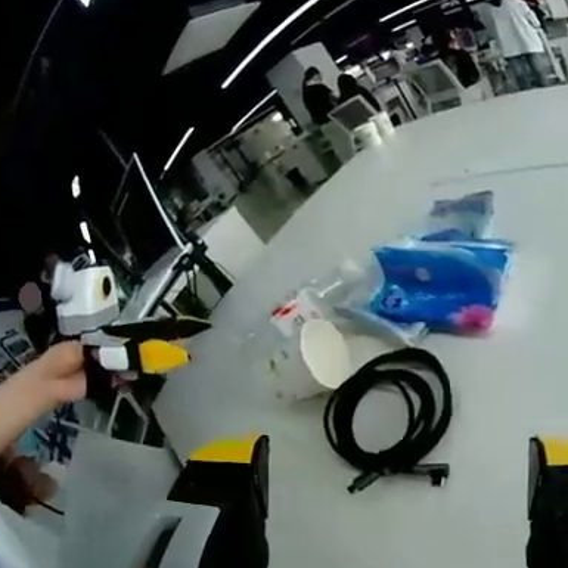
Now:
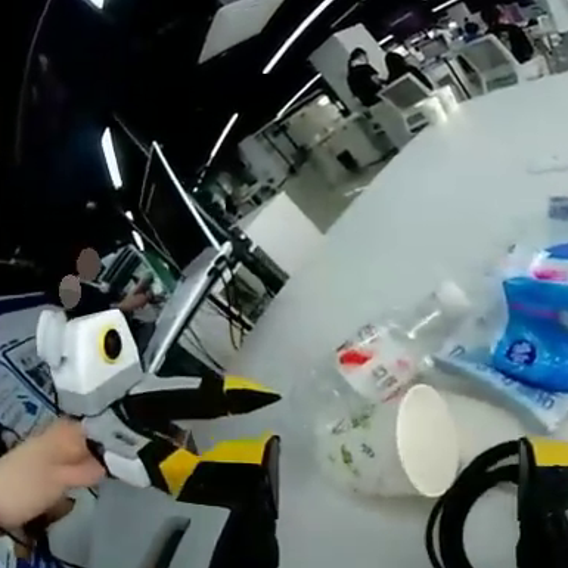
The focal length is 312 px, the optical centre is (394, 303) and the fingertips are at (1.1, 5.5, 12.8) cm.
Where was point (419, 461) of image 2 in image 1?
[318, 362]
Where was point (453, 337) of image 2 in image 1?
[350, 296]
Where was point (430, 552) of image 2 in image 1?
[326, 428]
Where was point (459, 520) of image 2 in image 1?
[348, 409]
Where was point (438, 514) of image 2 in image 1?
[333, 402]
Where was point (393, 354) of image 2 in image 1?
[308, 307]
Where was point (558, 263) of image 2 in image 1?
[426, 243]
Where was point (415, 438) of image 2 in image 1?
[317, 351]
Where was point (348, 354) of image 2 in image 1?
[278, 309]
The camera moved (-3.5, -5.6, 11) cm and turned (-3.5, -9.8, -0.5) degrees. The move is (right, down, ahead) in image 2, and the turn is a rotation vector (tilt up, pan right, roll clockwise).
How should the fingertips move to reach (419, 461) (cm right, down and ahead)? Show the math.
Same point in image 1: (318, 362)
Lens distortion: too large to triangulate
Estimated depth ≈ 16.4 cm
Right of the camera ≈ 1.5 cm
Down from the camera ≈ 9.1 cm
From the fingertips = (right, down, depth) − fingertips = (1.5, 9.1, 16.4) − (1.1, 5.5, 12.8) = (0.4, 3.6, 3.6) cm
Would closing now pinch that exact spot? no
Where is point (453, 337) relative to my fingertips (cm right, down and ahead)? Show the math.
Same point in image 1: (350, 296)
Lens distortion: small
Corrected for the turn = (350, 296) rotated by (3.5, 9.8, 0.5) degrees = (404, 277)
Parallax in y = 277 − 337 = -60 px
Pixels from centre = 277 − 303 = -26 px
Depth = (focal length × move down − pixels from centre × move ahead) ÷ parallax = (312 × (-5.6) − (-26) × 11) ÷ (-60) = (-1747.2 − (-286)) ÷ (-60) = -1461.2 ÷ (-60) = 24.4 cm
Right of the camera = (x − centre x) × depth ÷ focal length = (453 − 394) × 24.4 ÷ 312 = 4.6 cm
Down from the camera = (y − centre y) × depth ÷ focal length = (337 − 303) × 24.4 ÷ 312 = 2.7 cm
From the fingertips = (right, down, depth) − fingertips = (4.6, 2.7, 24.4) − (1.1, 5.5, 12.8) = (3.5, -2.8, 11.6) cm
Would closing now pinch that exact spot? no
